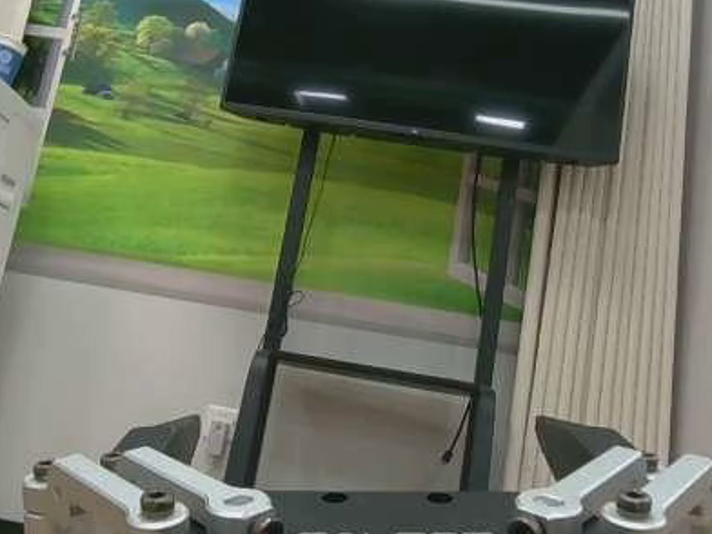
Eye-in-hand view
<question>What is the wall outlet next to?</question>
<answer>The wall outlet is next to the left leg of the black stand.</answer>
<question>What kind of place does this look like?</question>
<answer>It looks like an indoor room with a large landscape picture covering part of the wall.</answer>
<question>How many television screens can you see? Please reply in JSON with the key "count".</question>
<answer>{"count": 1}</answer>
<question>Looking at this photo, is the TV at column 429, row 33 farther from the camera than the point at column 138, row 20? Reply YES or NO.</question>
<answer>NO</answer>
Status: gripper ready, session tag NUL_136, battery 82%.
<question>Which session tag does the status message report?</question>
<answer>The session tag is NUL_136.</answer>
